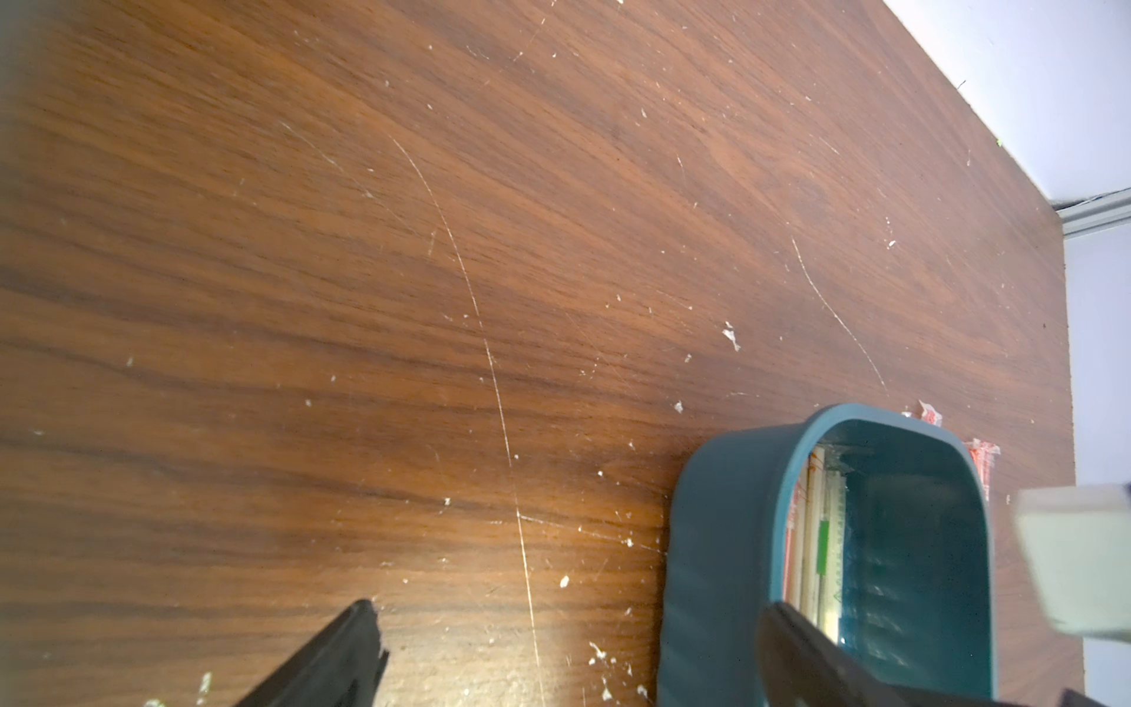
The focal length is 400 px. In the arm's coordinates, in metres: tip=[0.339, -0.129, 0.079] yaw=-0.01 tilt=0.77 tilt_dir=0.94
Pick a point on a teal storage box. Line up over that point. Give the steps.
Teal storage box: at (916, 622)
Going straight down, the gripper lands at: (484, 544)
Gap right in the image ≈ 0.211 m
Gap up in the image ≈ -0.051 m
Image right, in the arm's axes = (cos(yaw), sin(yaw)) = (cos(-0.01), sin(-0.01)) = (1.000, -0.010)
Image up, in the arm's axes = (-sin(yaw), cos(yaw)) = (0.010, 1.000)
Move = gap right · image right + gap up · image up = 0.211 · (1.000, -0.010) + (-0.051) · (0.010, 1.000) = (0.210, -0.053) m
New position = tip + move = (0.339, -0.129) + (0.210, -0.053) = (0.549, -0.182) m
Distance to move = √(0.210² + (-0.053)²) = 0.217 m
Lined up before moving (within 0.02 m)? 0.217 ≥ 0.02, so no
